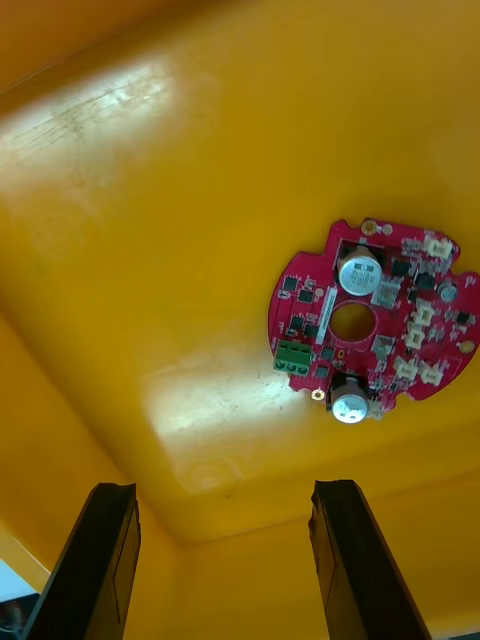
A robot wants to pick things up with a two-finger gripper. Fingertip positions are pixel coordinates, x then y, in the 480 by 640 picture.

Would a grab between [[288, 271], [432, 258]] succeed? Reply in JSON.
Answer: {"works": true}

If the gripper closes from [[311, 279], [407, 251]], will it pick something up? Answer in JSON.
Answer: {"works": true}

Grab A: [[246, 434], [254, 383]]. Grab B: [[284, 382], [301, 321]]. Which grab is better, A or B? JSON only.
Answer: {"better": "B", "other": "misses"}

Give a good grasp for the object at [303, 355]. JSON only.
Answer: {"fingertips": [[288, 381], [301, 324]]}

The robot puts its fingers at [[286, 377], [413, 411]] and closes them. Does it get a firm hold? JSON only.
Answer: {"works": false, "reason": "blocked"}

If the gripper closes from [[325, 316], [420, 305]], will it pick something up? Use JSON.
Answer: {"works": false, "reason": "misses"}

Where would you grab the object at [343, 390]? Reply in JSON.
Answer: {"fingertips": [[306, 395], [391, 390]]}

